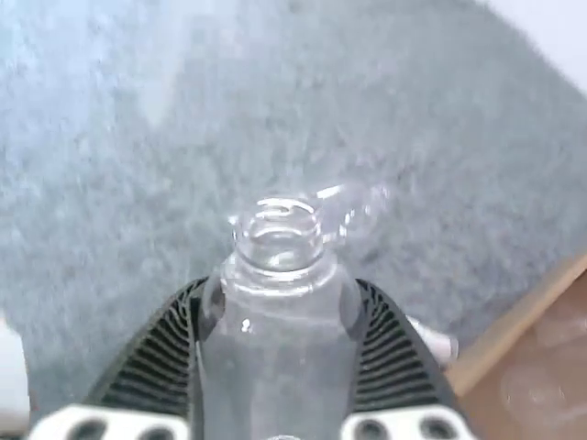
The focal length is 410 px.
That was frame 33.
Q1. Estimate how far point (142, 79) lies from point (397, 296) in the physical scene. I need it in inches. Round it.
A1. The distance of point (397, 296) from point (142, 79) is about 9 in.

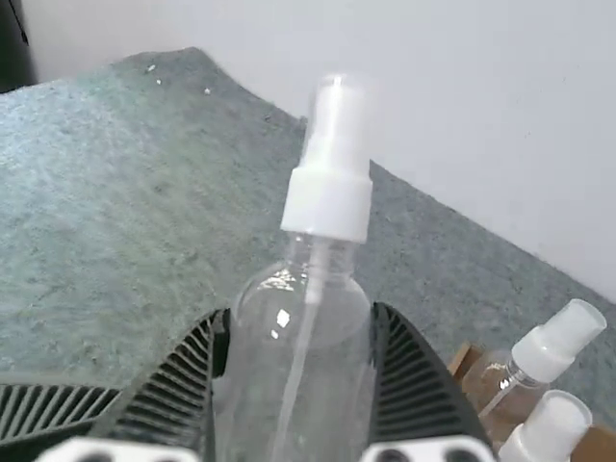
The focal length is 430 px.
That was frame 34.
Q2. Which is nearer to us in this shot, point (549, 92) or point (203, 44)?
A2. Of point (549, 92) and point (203, 44), nearest the camera position is point (549, 92).

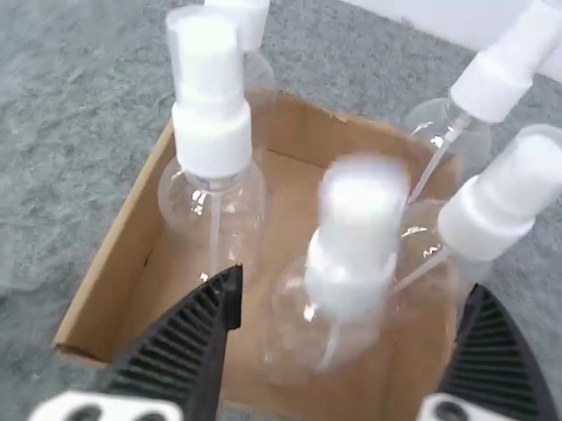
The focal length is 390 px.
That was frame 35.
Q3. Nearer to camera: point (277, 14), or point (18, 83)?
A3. Of point (277, 14) and point (18, 83), nearest the camera position is point (18, 83).

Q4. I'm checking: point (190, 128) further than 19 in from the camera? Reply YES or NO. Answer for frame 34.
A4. YES

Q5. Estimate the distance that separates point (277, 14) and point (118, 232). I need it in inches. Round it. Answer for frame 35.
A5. A string stretched from point (277, 14) to point (118, 232) would measure 13 in.

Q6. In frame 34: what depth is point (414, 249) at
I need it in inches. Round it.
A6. Point (414, 249) sits 22 in from the camera.

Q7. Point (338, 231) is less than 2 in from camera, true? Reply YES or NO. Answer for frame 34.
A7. NO

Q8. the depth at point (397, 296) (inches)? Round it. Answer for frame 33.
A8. The range from the camera to point (397, 296) is 10 in.

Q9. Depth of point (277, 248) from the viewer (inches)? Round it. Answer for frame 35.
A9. The image puts point (277, 248) at a depth of 11 in.

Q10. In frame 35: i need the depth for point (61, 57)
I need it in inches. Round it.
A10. Judging by eye, point (61, 57) is 14 in from the camera.

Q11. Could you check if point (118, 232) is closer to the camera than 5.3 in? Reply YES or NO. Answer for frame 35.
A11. NO

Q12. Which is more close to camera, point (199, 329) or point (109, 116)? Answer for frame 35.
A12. Depth-wise, of point (199, 329) and point (109, 116), the nearer is point (199, 329).

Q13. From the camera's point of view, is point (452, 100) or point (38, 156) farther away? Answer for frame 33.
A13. Of point (38, 156) and point (452, 100), the one with the larger depth is point (452, 100).

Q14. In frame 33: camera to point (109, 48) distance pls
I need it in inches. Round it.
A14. The camera is separated from point (109, 48) by 12 in.

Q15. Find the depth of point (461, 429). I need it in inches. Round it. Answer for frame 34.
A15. The camera sees point (461, 429) at a depth of 3 in.

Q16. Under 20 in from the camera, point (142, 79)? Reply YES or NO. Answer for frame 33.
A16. YES

